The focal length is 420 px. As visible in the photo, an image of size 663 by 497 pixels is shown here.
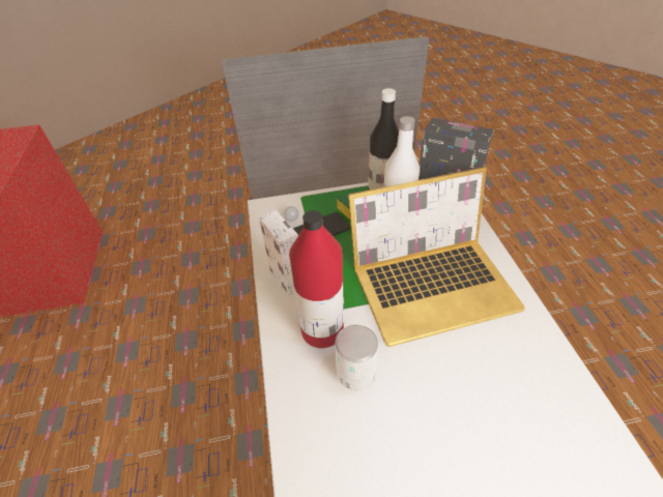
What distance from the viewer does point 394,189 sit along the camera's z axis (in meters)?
0.870

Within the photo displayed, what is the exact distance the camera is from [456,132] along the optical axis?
37.33 inches

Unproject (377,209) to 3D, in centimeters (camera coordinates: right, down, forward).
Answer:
(9.8, -8.2, 88.4)

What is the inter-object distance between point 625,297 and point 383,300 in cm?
146.0

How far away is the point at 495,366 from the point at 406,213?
353 millimetres

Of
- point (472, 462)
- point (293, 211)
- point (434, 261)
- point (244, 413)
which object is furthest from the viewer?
point (244, 413)

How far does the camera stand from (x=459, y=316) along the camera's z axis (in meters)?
0.857

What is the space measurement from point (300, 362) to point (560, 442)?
0.466 metres

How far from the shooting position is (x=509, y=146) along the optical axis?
8.567ft

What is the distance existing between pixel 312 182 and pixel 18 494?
140.9 cm

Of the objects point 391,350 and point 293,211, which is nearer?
point 391,350

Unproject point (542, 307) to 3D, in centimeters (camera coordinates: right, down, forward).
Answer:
(44.4, 12.3, 88.1)

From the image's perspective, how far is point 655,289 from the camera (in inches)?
71.45

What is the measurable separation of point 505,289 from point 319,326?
420mm

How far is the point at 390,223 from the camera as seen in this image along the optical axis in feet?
2.986

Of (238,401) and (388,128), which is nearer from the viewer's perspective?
(388,128)

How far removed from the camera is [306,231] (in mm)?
644

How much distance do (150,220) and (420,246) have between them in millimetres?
1741

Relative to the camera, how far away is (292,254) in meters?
0.677

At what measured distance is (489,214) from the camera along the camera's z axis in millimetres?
2181

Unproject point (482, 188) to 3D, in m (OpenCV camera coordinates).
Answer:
(0.334, -0.132, 0.925)

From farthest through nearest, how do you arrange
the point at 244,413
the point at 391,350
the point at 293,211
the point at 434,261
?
the point at 244,413, the point at 293,211, the point at 434,261, the point at 391,350

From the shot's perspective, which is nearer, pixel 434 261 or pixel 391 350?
pixel 391 350
